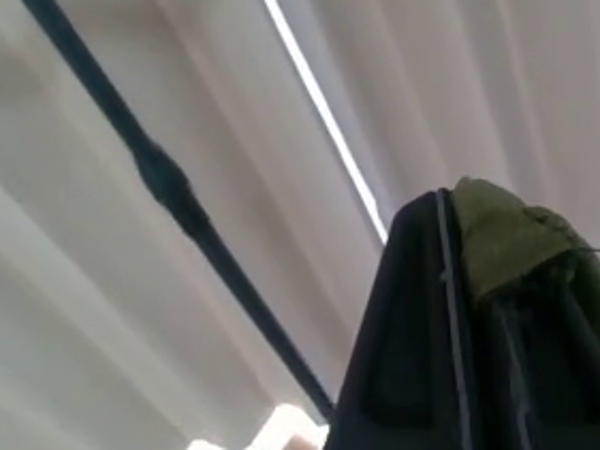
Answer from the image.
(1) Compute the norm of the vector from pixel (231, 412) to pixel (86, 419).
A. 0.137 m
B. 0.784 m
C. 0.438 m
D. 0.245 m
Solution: D. 0.245 m
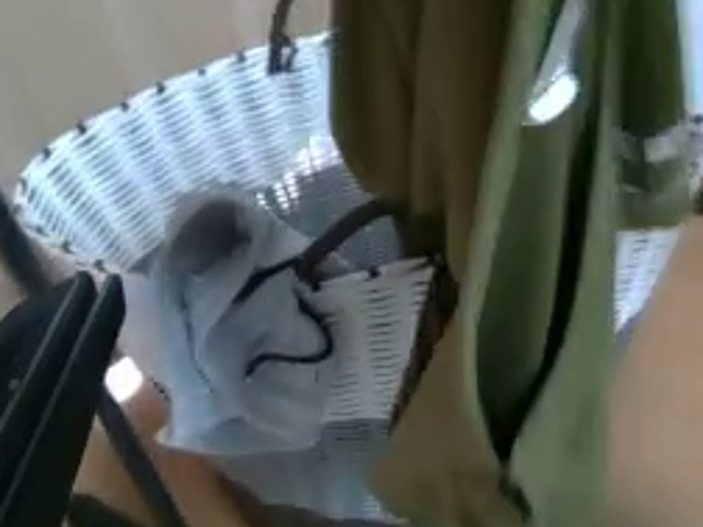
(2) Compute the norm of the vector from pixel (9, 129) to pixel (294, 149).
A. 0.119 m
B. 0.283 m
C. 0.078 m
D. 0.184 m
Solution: B. 0.283 m
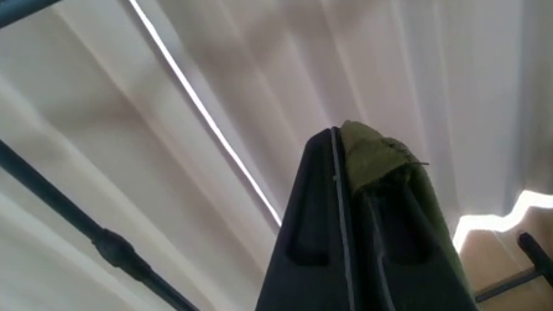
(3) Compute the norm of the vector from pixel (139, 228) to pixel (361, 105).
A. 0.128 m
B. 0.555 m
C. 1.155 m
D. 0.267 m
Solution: B. 0.555 m
